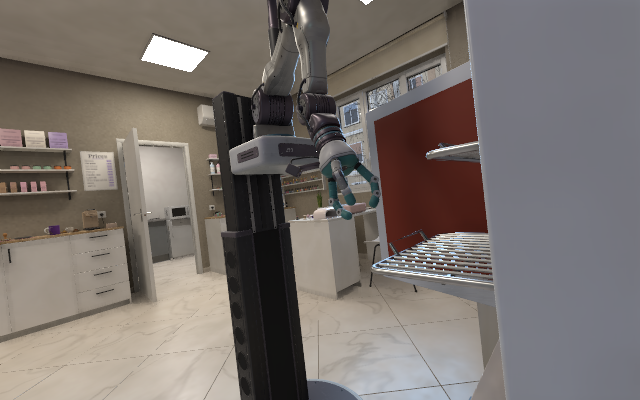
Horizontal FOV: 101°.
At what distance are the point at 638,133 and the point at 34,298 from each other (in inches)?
151.68

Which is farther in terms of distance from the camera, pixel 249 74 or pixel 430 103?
pixel 249 74

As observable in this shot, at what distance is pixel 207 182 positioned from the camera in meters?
4.306

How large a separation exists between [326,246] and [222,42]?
8.417 feet

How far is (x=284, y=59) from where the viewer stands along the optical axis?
0.633 m

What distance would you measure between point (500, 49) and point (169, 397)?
193.9cm

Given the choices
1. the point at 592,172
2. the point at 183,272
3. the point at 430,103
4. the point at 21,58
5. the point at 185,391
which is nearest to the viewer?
the point at 592,172

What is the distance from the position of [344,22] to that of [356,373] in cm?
323.4

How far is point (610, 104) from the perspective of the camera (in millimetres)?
144

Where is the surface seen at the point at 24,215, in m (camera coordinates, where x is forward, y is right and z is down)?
(2.869, -3.204, 0.168)

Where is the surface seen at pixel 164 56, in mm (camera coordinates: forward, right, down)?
(3122, -1835, -1693)

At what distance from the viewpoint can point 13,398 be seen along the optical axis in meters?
1.562

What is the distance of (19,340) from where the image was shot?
2.383 m

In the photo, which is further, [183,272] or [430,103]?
[183,272]

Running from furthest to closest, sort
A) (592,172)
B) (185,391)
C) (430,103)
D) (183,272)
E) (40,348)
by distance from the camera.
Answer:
(183,272)
(40,348)
(185,391)
(430,103)
(592,172)

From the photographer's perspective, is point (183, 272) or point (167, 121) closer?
point (167, 121)

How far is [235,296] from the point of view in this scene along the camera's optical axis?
2.730 ft

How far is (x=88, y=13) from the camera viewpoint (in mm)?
2374

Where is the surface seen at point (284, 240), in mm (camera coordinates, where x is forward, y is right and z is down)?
(924, -124, 141)

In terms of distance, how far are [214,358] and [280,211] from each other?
1411 mm

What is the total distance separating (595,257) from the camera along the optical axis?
153 mm

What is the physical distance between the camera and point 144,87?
376.8cm

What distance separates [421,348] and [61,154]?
420.4cm
